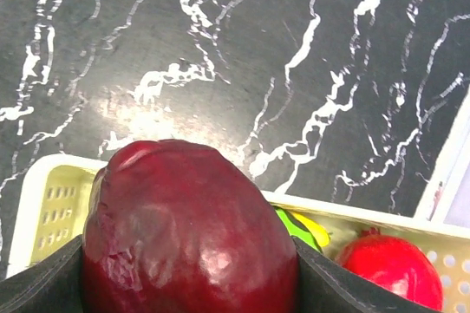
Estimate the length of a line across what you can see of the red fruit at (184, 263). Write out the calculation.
Physical size ≈ 6.7 cm
Edges: (82, 263), (297, 263)
Size in the image = 297 - 82 = 215 px
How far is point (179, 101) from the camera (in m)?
0.30
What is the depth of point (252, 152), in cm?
30.3
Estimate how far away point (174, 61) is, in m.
0.29
